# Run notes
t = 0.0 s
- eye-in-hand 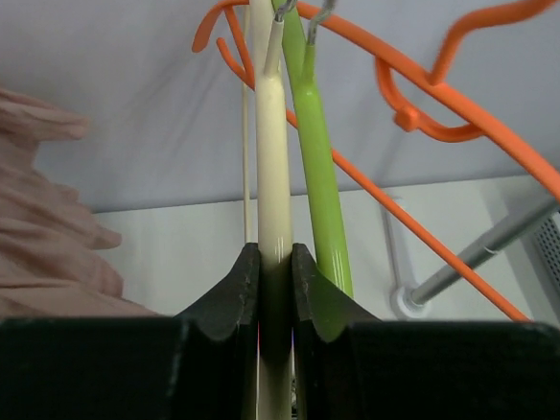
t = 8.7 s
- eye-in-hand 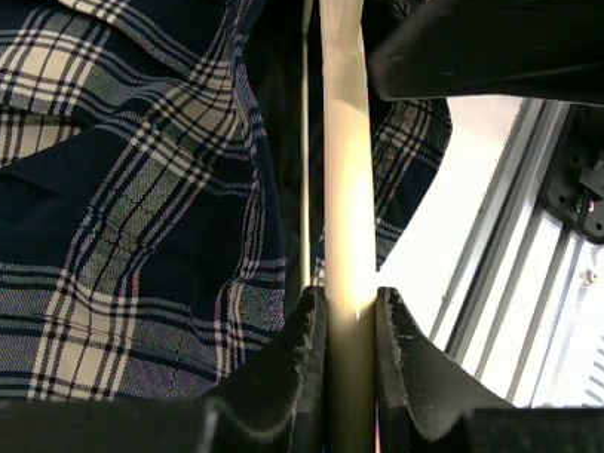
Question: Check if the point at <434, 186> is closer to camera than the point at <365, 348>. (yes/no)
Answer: no

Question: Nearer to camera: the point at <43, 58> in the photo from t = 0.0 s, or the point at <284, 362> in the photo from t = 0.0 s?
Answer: point at <284, 362> in the photo from t = 0.0 s

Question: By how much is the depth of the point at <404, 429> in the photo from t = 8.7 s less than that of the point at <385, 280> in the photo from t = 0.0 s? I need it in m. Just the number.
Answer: 0.546

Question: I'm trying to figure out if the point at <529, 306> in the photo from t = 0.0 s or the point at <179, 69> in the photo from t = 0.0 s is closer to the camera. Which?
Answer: point at <179, 69> in the photo from t = 0.0 s

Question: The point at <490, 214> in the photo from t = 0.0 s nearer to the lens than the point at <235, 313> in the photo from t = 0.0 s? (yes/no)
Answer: no

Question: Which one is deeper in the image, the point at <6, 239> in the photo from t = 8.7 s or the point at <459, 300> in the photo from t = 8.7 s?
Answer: point at <459, 300> in the photo from t = 8.7 s

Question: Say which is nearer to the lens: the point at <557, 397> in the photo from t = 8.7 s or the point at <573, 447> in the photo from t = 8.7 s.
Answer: point at <573, 447> in the photo from t = 8.7 s

